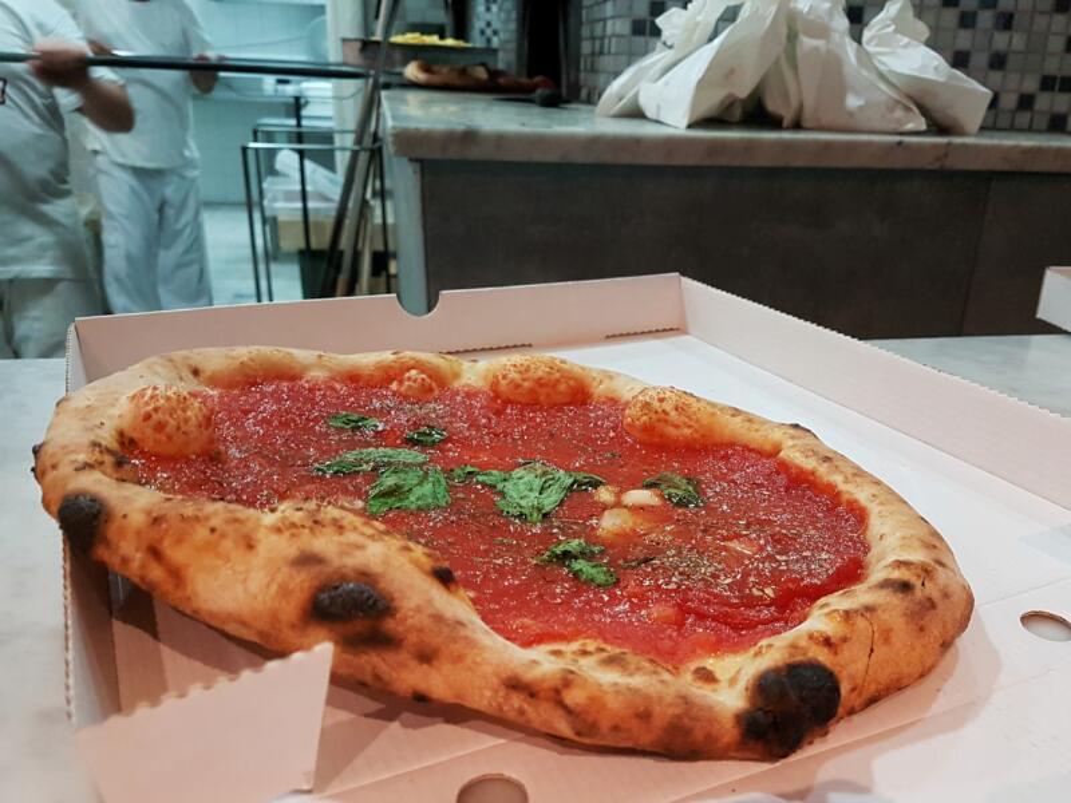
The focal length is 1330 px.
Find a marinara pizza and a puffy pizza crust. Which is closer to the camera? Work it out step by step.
Marinara pizza: pixel (510, 542), depth ≈ 44.7 cm
Puffy pizza crust: pixel (423, 596), depth ≈ 39.6 cm
Comparison: 39.6 < 44.7
Closer: puffy pizza crust
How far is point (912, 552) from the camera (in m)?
0.437
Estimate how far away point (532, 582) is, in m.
0.430
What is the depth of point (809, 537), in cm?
45.6
